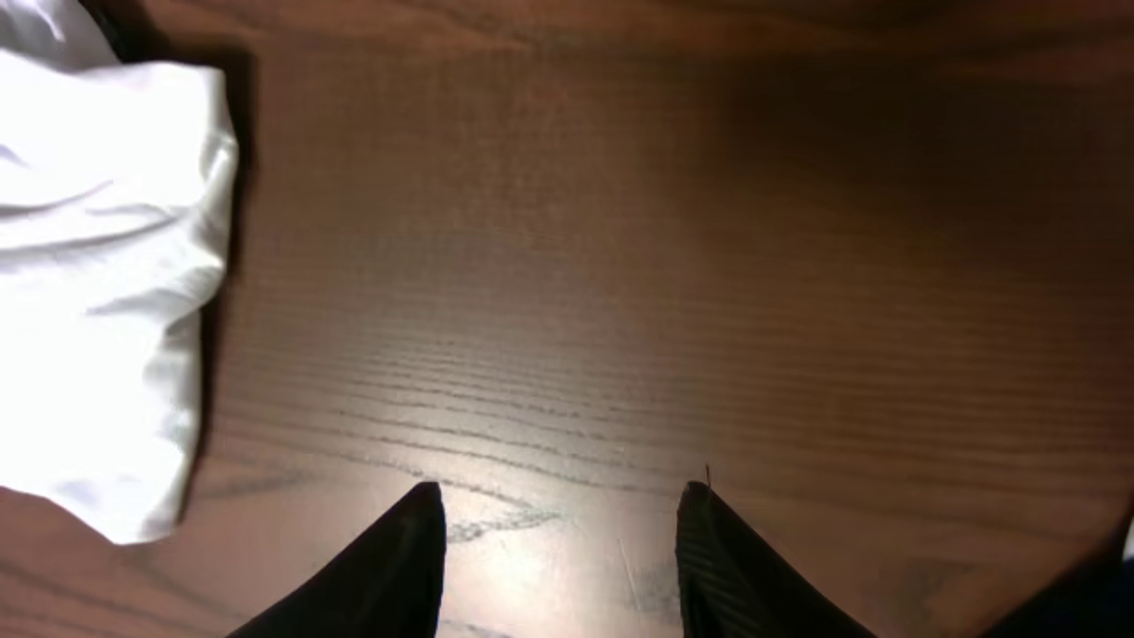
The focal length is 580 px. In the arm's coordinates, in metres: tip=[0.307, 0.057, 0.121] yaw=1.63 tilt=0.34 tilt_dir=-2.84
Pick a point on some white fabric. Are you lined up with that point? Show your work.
White fabric: at (116, 132)
Spot straight below the gripper: (592, 372)
Error right in the picture ≈ -0.181 m
Error up in the picture ≈ 0.093 m
Picture right, in the arm's axes = (cos(yaw), sin(yaw)) = (cos(1.63), sin(1.63)) = (-0.059, 0.998)
Picture up, in the arm's axes = (-sin(yaw), cos(yaw)) = (-0.998, -0.059)
Move = error right × picture right + error up × picture up = -0.181 × (-0.059, 0.998) + 0.093 × (-0.998, -0.059) = (-0.082, -0.186) m
Target = tip + move = (0.307, 0.057) + (-0.082, -0.186) = (0.225, -0.129) m
Distance to move = √((-0.082)² + (-0.186)²) = 0.203 m
Lined up (within 0.02 m)? 0.203 ≥ 0.02, so no
